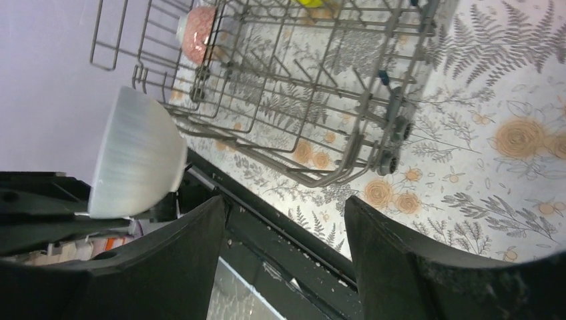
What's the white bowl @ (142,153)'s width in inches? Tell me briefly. 2.9 inches
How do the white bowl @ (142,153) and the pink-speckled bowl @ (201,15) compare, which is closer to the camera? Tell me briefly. Pretty sure it's the white bowl.
